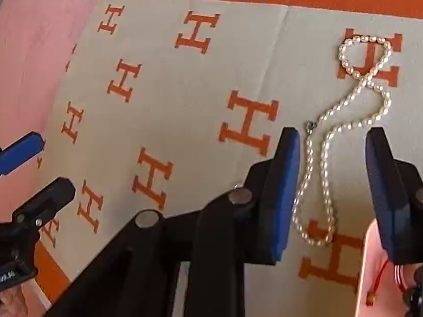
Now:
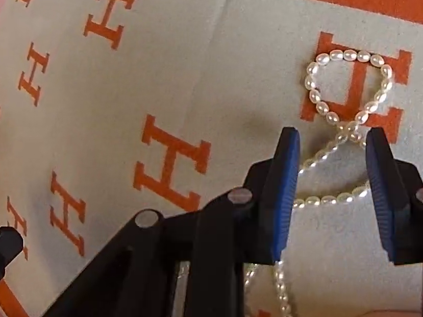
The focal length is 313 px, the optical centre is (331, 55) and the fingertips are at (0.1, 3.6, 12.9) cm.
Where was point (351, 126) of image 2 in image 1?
[367, 78]
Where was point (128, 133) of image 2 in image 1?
[215, 105]
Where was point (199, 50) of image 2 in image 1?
[269, 47]
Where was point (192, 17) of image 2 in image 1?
[262, 28]
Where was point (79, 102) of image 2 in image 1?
[173, 92]
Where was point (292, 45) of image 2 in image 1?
[329, 37]
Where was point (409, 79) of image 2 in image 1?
[402, 49]
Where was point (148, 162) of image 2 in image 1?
[231, 121]
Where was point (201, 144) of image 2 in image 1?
[272, 102]
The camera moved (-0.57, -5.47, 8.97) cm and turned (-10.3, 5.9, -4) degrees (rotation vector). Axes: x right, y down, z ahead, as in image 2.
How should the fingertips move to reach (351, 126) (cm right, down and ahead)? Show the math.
Match in image 1: (367, 78)
Lens distortion: small
With the camera's turn undone = (367, 78) rotated by (10.3, -5.9, 4) degrees = (335, 23)
Disparity in y = 23 − 126 = -103 px
Pixels from centre = 23 − 55 = -32 px
Depth = (focal length × move down − pixels from centre × move ahead) ÷ disparity = (313 × (-5.47) − (-32) × 8.97) ÷ (-103) = (-1712.11 − (-287.04)) ÷ (-103) = -1425.07 ÷ (-103) = 13.8 cm
Right of the camera = (x − centre x) × depth ÷ focal length = (351 − 331) × 13.8 ÷ 313 = 0.9 cm
Down from the camera = (y − centre y) × depth ÷ focal length = (126 − 55) × 13.8 ÷ 313 = 3.1 cm
From the fingertips = (right, down, depth) − fingertips = (0.9, 3.1, 13.8) − (0.1, 3.6, 12.9) = (0.8, -0.5, 0.9) cm
Would closing now pinch that exact spot? maybe
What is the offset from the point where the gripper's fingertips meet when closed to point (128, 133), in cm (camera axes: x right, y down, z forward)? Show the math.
Match in image 1: (215, 105)
Lens distortion: too large to triangulate
Estimated depth ≈ 14.8 cm
Right of the camera ≈ -11.7 cm
Down from the camera ≈ 4.5 cm
From the fingertips = (right, down, depth) − fingertips = (-11.7, 4.5, 14.8) − (0.1, 3.6, 12.9) = (-11.8, 0.9, 1.9) cm
Would closing now pinch that exact spot? no
